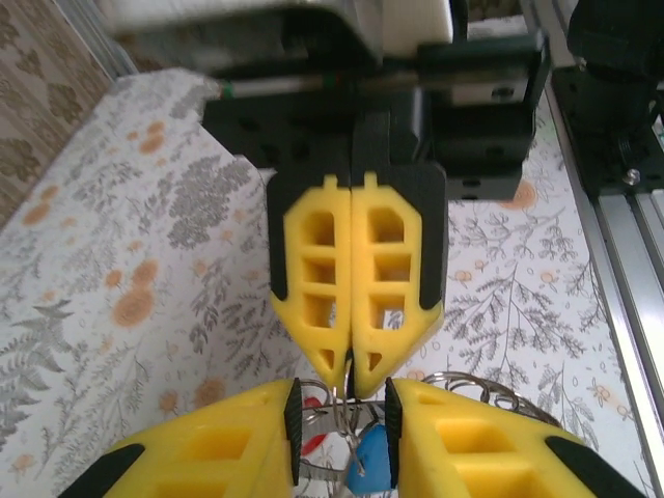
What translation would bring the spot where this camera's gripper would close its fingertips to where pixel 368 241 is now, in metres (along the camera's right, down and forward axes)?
(0.007, -0.037, 0.019)

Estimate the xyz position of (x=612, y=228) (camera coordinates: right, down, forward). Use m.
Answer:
(0.242, -0.018, 0.350)

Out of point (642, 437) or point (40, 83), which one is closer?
point (642, 437)

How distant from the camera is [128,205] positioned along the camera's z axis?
1.697 feet

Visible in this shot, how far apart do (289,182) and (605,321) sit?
0.296m

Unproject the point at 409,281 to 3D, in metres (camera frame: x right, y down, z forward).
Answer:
(0.020, 0.009, 0.110)

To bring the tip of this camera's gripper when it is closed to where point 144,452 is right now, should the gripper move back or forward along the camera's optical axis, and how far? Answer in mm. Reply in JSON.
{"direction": "back", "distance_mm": 32}

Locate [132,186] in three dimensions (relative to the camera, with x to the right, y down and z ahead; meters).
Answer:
(-0.273, -0.085, 0.540)

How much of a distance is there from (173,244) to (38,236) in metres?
0.214

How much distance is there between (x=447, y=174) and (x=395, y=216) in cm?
4.7

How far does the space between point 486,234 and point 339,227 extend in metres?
0.294

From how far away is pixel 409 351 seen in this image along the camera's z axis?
0.112 m

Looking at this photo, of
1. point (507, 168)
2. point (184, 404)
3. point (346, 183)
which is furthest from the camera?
point (184, 404)

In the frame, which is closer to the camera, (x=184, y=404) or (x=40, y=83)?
(x=184, y=404)

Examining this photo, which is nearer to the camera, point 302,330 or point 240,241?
point 302,330

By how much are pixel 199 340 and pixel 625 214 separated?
0.401 m

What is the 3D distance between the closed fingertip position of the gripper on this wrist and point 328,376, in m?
0.025

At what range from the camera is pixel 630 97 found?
1.190 ft

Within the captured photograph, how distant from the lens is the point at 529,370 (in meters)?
0.296

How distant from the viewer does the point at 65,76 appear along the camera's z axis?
69.3cm

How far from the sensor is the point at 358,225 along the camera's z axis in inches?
4.42

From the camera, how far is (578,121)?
16.16 inches

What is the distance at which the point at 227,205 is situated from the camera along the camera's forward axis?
475 millimetres

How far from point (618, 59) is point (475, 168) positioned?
0.949 feet

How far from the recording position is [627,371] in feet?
0.923

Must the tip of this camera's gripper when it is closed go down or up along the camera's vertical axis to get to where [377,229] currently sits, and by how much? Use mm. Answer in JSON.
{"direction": "up", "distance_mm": 40}

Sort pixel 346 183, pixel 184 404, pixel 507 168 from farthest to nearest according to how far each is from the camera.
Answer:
pixel 184 404
pixel 507 168
pixel 346 183
